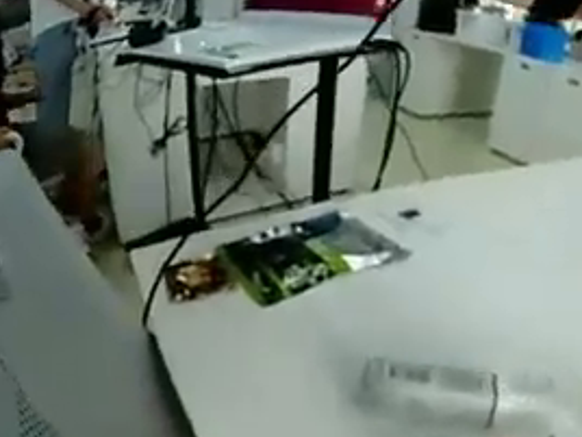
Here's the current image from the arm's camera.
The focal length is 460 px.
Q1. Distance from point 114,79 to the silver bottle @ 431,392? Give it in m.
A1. 1.69 meters

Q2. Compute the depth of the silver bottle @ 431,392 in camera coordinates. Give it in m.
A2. 0.25 meters

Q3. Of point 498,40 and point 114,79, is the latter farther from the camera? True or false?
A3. false

